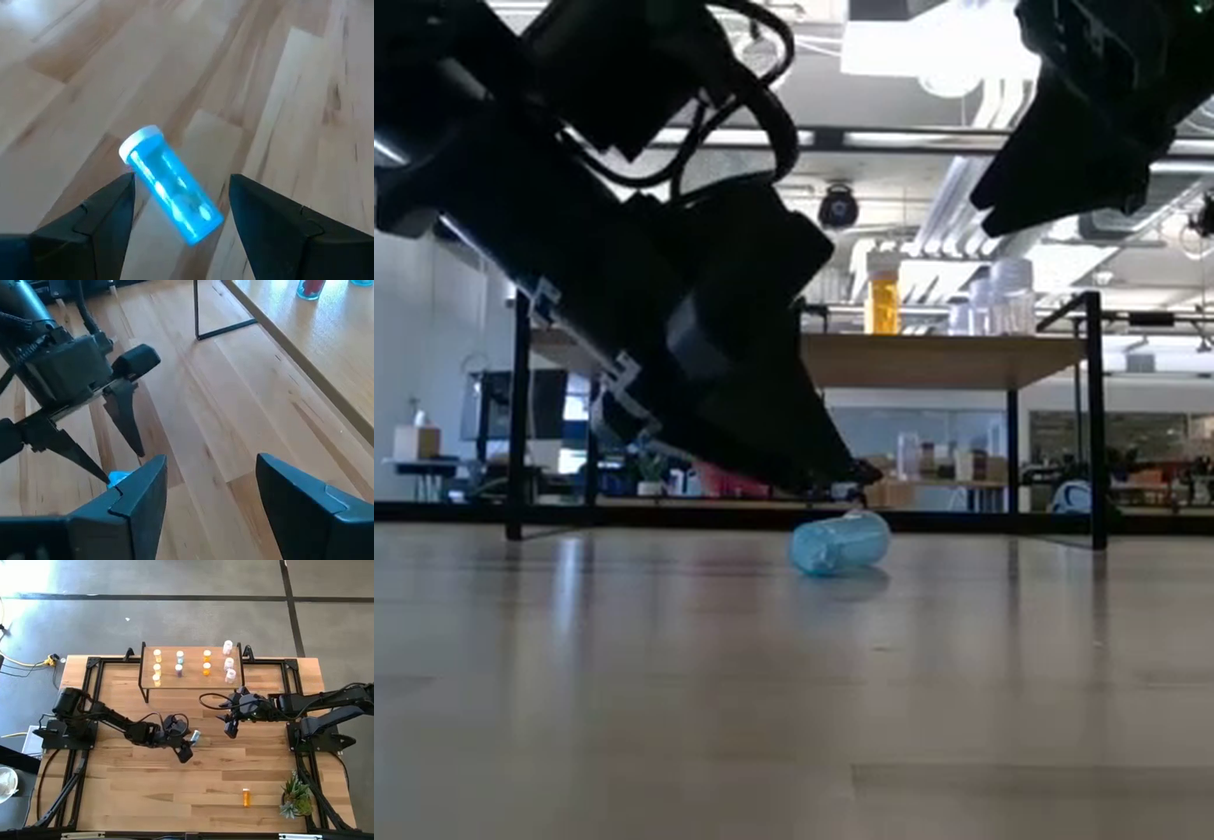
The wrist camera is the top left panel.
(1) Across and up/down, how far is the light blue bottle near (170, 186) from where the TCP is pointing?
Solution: left 0.7 cm, down 1.2 cm
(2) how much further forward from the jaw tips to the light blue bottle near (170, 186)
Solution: 2.0 cm
